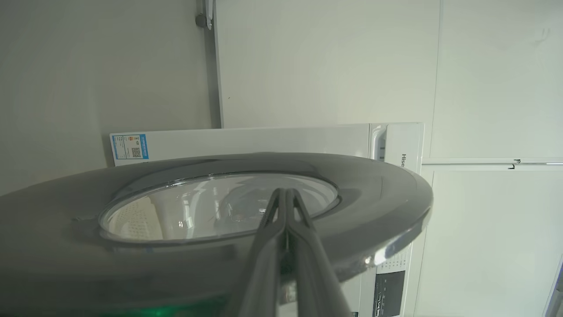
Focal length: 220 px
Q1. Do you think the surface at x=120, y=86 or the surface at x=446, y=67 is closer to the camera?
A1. the surface at x=120, y=86

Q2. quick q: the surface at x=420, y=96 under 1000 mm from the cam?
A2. yes

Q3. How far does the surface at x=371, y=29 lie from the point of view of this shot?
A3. around 769 mm

